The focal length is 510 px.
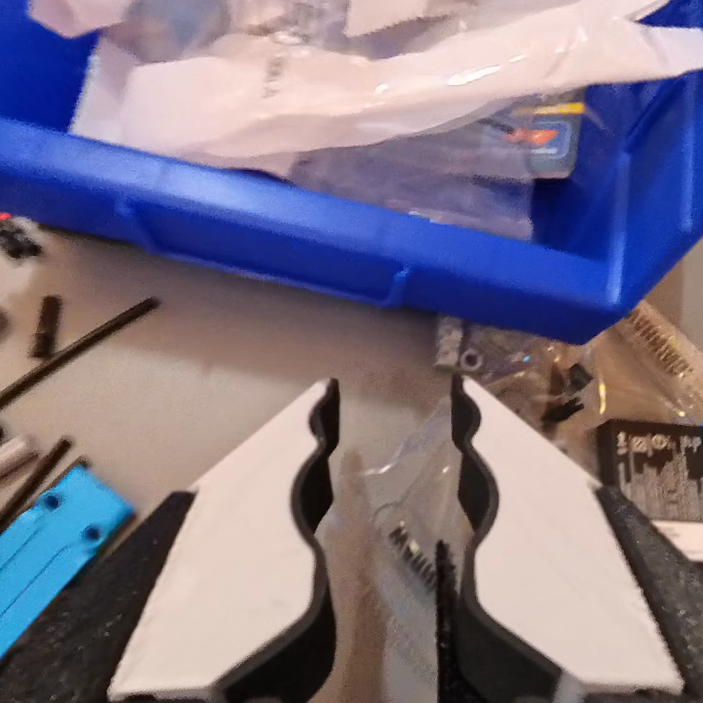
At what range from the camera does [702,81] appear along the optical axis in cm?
13.1

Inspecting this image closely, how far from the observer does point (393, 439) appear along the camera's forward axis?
0.18m

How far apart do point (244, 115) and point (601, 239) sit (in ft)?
0.35

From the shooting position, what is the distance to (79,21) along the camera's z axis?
199 millimetres

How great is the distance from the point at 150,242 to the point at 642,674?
0.520 ft

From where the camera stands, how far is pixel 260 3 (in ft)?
0.65

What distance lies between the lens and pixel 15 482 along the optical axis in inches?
6.62

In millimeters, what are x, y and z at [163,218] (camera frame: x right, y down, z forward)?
(-50, -34, 155)

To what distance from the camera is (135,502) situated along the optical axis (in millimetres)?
166

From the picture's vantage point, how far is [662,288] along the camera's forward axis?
204mm

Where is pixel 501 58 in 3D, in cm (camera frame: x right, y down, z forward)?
(3.8, -6.9, 13.6)

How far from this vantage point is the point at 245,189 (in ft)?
0.50

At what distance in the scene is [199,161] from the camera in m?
0.17

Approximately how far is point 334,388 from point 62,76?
0.16 m

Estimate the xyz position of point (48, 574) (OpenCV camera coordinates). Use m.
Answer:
(-0.088, 0.067, 0.151)
